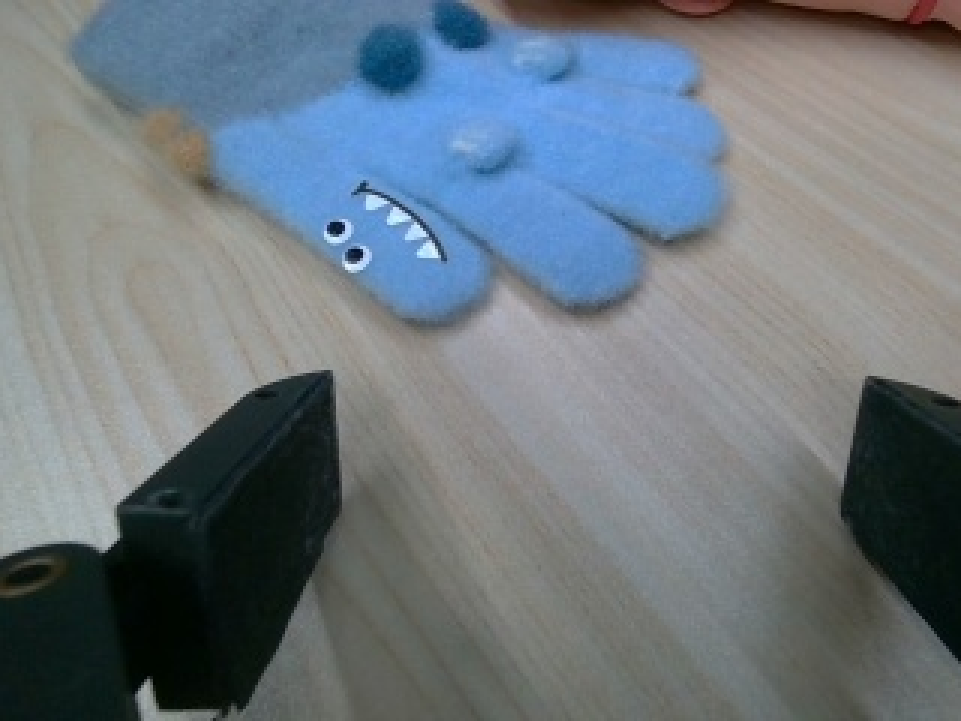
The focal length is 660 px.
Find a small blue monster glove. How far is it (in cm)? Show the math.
Position in the image: (436, 139)
Endpoints: (175, 160), (713, 160)
Apparent size = 713 - 175 = 538 px
Actual size ≈ 10.8 cm
Depth = focal length × actual size / apparent size = 660 × 10.8 / 538 = 13.2 cm
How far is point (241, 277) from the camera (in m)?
0.12
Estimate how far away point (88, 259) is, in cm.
12.7
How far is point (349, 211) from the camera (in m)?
0.12
